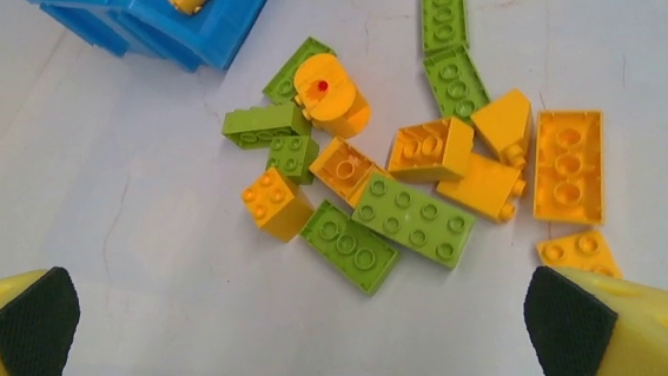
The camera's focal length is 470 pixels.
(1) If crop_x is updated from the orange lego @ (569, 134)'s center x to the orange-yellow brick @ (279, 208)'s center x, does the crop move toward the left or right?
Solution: left
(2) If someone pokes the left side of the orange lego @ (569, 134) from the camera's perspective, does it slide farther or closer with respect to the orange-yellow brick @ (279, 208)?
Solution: farther
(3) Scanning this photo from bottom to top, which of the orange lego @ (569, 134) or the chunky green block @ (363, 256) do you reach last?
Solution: the orange lego
